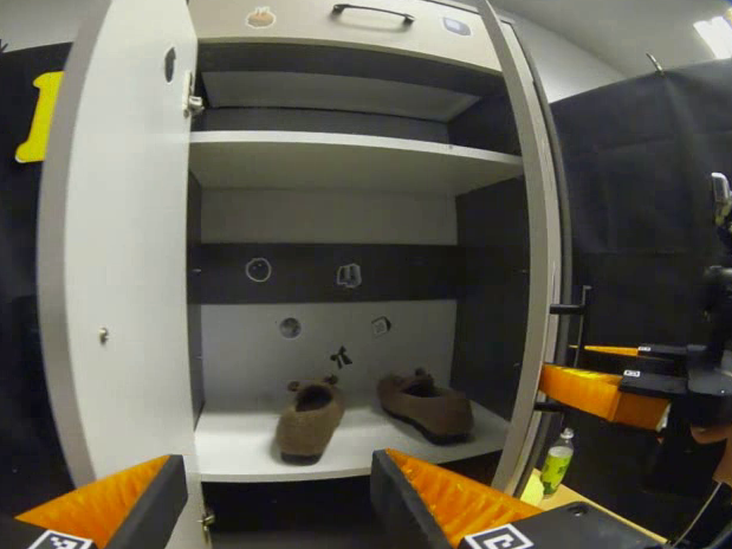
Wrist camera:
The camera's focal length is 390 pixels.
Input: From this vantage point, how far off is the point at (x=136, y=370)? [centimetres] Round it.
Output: Roughly 21 centimetres.
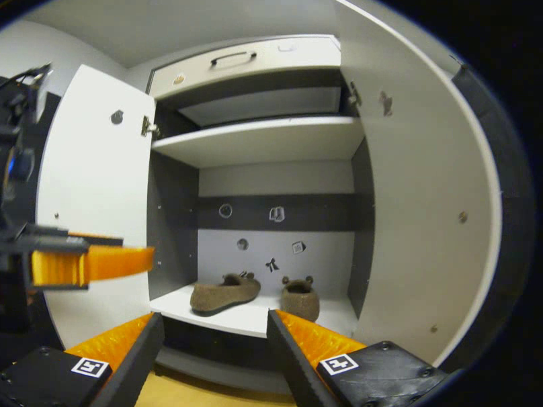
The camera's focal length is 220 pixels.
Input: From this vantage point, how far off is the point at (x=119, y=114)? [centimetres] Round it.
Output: Roughly 34 centimetres.
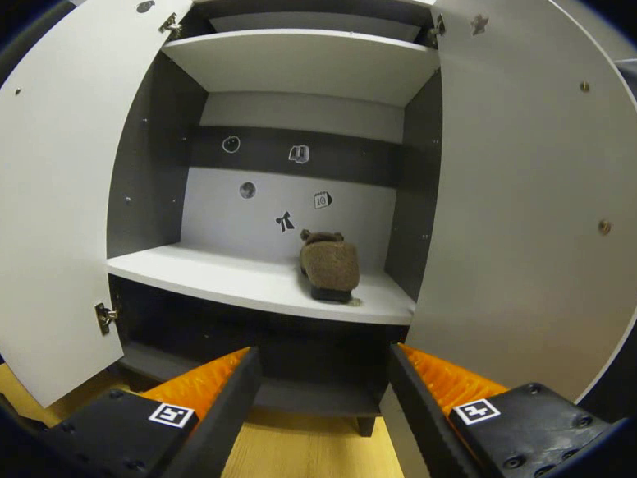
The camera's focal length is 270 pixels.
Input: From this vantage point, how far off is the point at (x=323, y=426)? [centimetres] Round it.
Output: Roughly 38 centimetres.
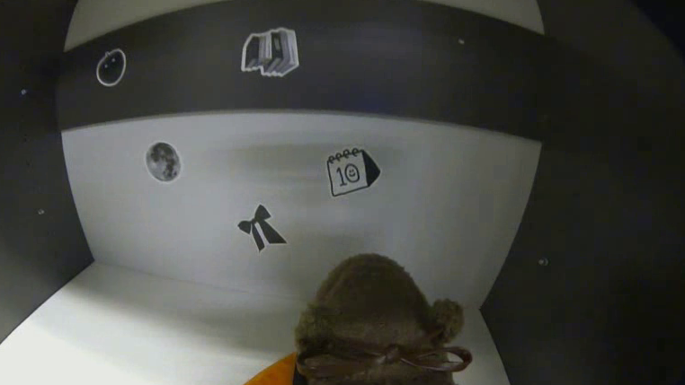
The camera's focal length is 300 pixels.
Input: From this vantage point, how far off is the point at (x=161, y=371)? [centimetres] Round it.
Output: Roughly 15 centimetres.
